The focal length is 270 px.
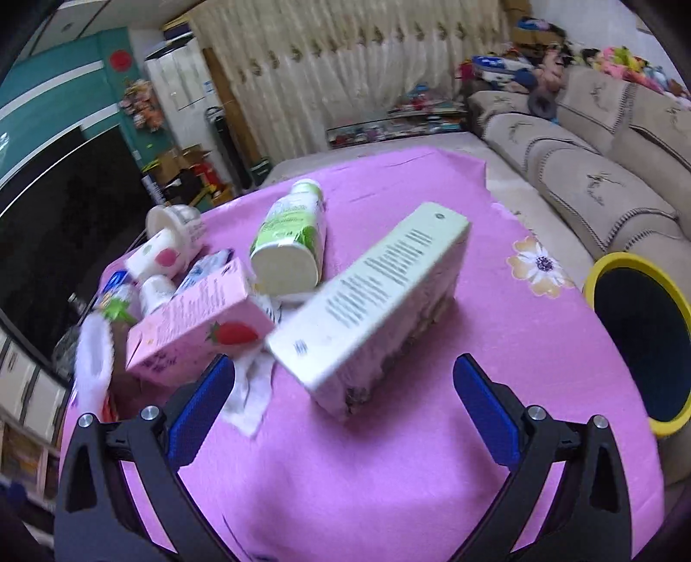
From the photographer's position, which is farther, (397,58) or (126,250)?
(397,58)

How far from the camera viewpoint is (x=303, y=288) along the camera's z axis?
0.691ft

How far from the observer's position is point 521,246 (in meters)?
0.20

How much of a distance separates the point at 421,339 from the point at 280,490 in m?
0.14

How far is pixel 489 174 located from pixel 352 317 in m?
1.59

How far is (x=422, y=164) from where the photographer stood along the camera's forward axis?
309 mm

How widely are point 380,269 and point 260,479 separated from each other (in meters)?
0.15

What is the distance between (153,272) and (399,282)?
0.29m

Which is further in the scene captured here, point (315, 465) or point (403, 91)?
point (403, 91)

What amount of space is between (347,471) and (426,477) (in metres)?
0.04

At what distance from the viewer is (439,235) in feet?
0.43

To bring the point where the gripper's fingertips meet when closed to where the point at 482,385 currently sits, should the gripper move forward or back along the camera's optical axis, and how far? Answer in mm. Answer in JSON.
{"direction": "back", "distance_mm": 46}

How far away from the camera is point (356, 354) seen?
0.353 feet

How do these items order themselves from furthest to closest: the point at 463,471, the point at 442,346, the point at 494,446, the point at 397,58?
the point at 397,58
the point at 442,346
the point at 463,471
the point at 494,446

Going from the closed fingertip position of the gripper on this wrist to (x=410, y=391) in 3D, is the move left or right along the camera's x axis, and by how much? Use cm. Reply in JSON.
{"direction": "right", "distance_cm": 4.0}

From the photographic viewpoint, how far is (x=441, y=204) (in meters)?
0.26

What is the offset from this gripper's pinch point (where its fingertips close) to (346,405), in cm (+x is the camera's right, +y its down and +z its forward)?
(0.1, 2.9, 0.4)

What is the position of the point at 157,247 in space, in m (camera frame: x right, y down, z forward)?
(-0.227, -0.045, 0.266)

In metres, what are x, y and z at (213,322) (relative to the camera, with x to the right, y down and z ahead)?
(-0.087, 0.026, 0.164)

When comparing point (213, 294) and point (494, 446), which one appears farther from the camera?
point (213, 294)

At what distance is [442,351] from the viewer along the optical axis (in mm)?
162

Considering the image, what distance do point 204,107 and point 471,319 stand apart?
104.64 inches

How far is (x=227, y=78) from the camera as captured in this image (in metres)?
1.91

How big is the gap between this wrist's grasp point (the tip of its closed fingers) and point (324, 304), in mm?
31

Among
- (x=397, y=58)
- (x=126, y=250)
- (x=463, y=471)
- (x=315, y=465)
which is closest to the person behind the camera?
(x=463, y=471)

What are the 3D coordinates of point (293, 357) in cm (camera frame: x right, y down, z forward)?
(-2.0, 3.0, 10.4)

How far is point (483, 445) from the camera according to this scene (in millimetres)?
114
